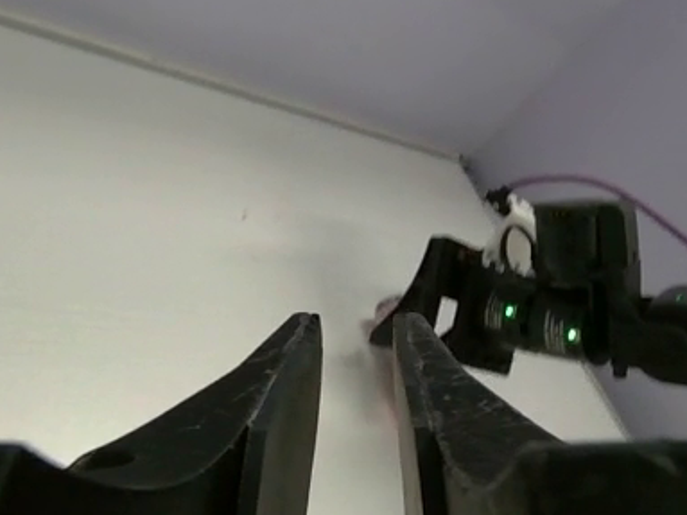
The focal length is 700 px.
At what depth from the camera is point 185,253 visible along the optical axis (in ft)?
1.937

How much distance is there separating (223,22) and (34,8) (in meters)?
0.182

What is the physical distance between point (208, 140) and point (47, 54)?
0.536 feet

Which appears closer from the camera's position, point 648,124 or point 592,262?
point 592,262

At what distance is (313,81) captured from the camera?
859 mm

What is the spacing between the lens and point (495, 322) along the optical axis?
1.729ft

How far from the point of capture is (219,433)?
84 mm

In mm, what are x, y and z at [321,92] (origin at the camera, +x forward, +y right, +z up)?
(877, -26, 206)

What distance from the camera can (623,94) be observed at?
3.061 feet

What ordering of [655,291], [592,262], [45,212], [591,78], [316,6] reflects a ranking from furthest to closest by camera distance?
1. [591,78]
2. [655,291]
3. [316,6]
4. [45,212]
5. [592,262]

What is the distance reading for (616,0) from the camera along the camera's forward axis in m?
0.923

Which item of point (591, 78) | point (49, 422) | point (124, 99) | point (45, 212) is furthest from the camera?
point (591, 78)

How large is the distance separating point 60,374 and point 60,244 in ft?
0.356

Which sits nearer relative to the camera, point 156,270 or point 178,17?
point 156,270

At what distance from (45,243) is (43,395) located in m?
0.124

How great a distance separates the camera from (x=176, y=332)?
0.530 metres

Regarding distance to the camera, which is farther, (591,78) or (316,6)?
(591,78)

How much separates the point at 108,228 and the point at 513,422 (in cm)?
51.5

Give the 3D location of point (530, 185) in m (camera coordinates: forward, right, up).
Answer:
(1.038, 0.280, 0.108)

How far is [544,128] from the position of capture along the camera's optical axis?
3.368 ft

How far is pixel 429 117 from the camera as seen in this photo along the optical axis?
0.986 meters

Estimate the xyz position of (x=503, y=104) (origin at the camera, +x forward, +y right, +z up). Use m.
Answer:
(1.024, 0.236, 0.226)

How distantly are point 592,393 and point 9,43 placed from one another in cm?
73.5
